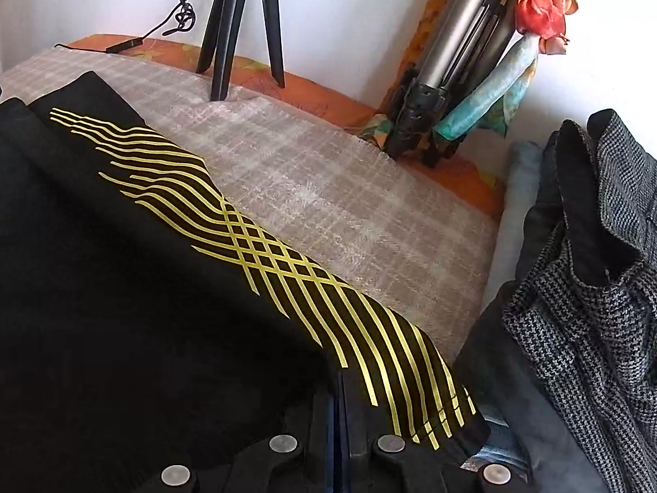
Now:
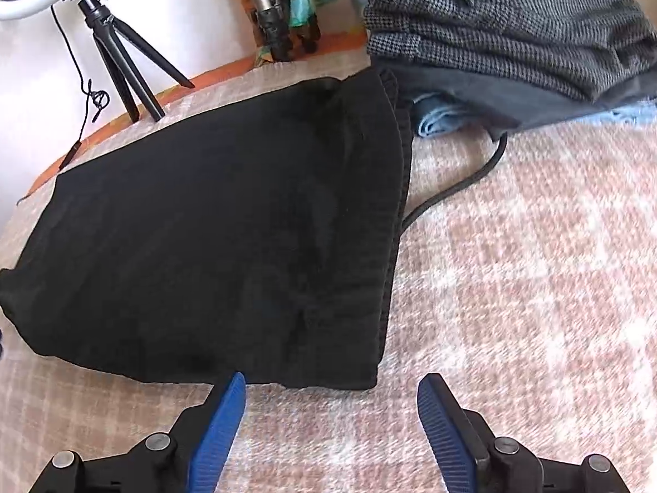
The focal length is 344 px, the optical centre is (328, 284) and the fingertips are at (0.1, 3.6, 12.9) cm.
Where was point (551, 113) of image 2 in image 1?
out of view
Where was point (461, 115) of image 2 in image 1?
[513, 465]
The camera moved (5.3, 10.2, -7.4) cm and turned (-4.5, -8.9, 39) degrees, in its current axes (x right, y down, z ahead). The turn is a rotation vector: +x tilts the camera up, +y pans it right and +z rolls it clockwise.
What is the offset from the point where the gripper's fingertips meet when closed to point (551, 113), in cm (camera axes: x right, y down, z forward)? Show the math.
Same point in image 1: out of view, so can't triangulate
Estimated depth ≈ 15.7 cm
Right of the camera ≈ 13.5 cm
Down from the camera ≈ -10.4 cm
From the fingertips = (right, down, depth) − fingertips = (13.5, -10.4, 15.7) − (0.1, 3.6, 12.9) = (13.4, -14.0, 2.8) cm
Between the fingers? no
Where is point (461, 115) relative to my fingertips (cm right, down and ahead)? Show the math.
Same point in image 1: (513, 465)
Lens distortion: too large to triangulate
Estimated depth ≈ 18.4 cm
Right of the camera ≈ 8.3 cm
Down from the camera ≈ -10.5 cm
From the fingertips = (right, down, depth) − fingertips = (8.3, -10.5, 18.4) − (0.1, 3.6, 12.9) = (8.2, -14.1, 5.5) cm
Between the fingers? no
